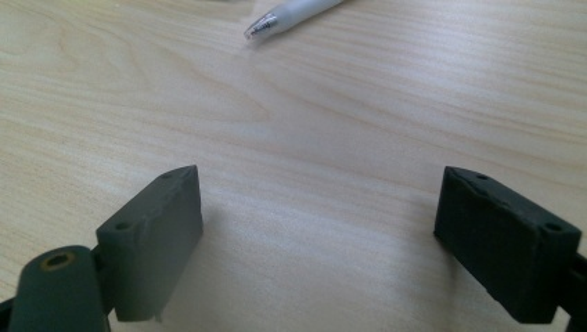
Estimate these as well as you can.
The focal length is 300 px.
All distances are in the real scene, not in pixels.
How much distance lies between the spot at pixel (554, 109) and the spot at pixel (254, 25), point to point? A rough figure will do. Between the spot at pixel (554, 109) and the spot at pixel (254, 25), the distance is 14 centimeters.
How much further away from here is the spot at pixel (554, 109) than the spot at pixel (512, 288)? A rough figure will do. Compared with the spot at pixel (512, 288), the spot at pixel (554, 109) is farther from the lens by 6 centimeters.
Work out how far the spot at pixel (273, 154) is from the camera's viewpoint. A rough figure will do. Seen from the camera, the spot at pixel (273, 154) lies at a depth of 12 centimeters.
Determine the distance from the spot at pixel (273, 154) to the spot at pixel (97, 130). A rough figure will do. The direct distance between the spot at pixel (273, 154) and the spot at pixel (97, 130) works out to 7 centimeters.
Quick one: depth of the spot at pixel (392, 118)? A rough figure will do. The estimated depth of the spot at pixel (392, 118) from the camera is 13 centimeters.
How far away does the spot at pixel (500, 306) sit from the point where this was shot? A rough figure will do. The spot at pixel (500, 306) appears at a camera distance of 9 centimeters.
If I drew a straight line from the spot at pixel (512, 288) to the spot at pixel (392, 118), how long would it be? A rough figure will do. The distance from the spot at pixel (512, 288) to the spot at pixel (392, 118) is 8 centimeters.
